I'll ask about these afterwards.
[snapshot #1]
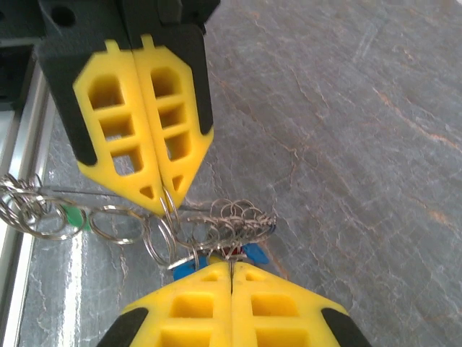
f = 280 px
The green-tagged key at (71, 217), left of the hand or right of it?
The green-tagged key at (71, 217)? left.
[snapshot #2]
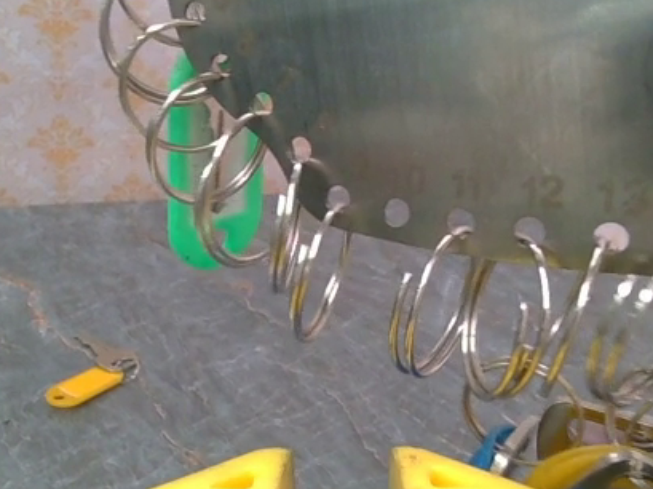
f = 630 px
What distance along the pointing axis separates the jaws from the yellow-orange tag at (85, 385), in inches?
8.8 inches from the fingertips.
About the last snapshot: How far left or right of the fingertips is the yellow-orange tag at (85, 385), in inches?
Best guess: 6.0 inches to the left.
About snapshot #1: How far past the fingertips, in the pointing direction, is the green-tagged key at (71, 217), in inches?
4.9 inches forward.
